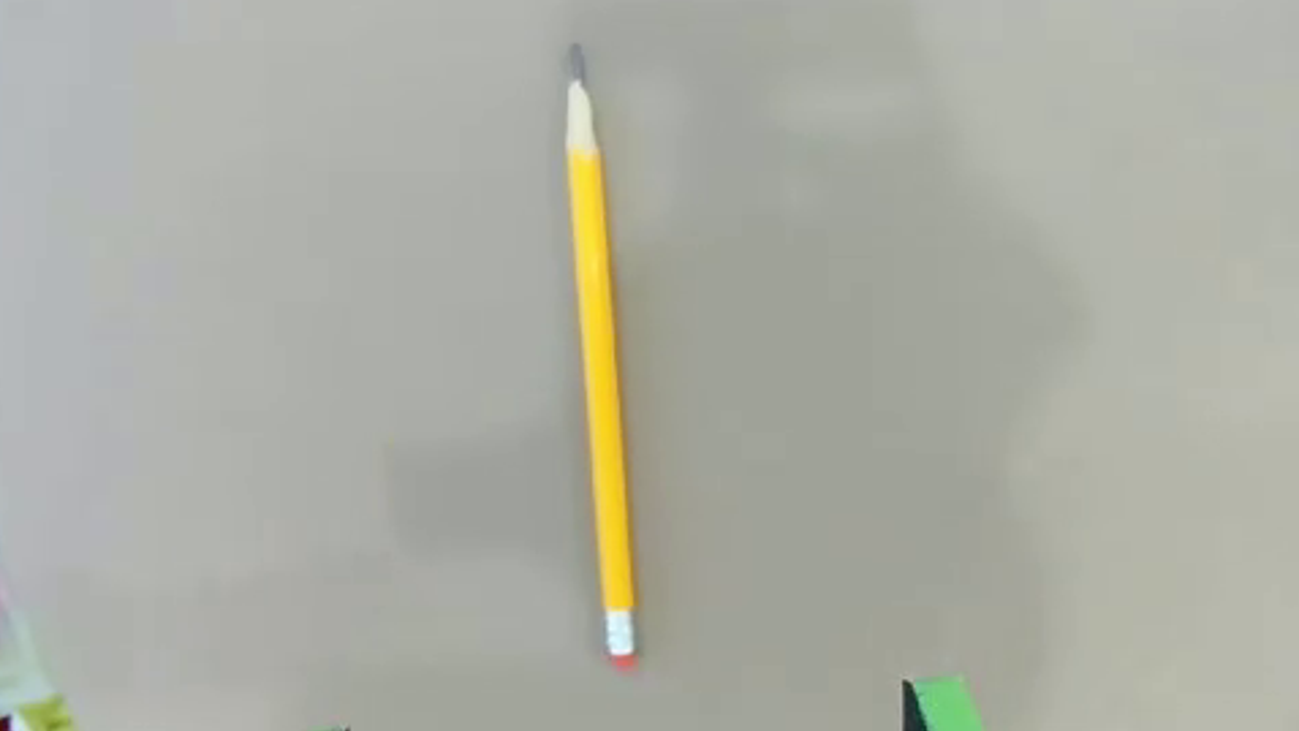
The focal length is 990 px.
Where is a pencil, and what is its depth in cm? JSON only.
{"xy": [577, 118], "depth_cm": 22.6}
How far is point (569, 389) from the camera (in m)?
0.249
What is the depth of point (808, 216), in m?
0.228
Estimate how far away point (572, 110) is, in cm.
22.6
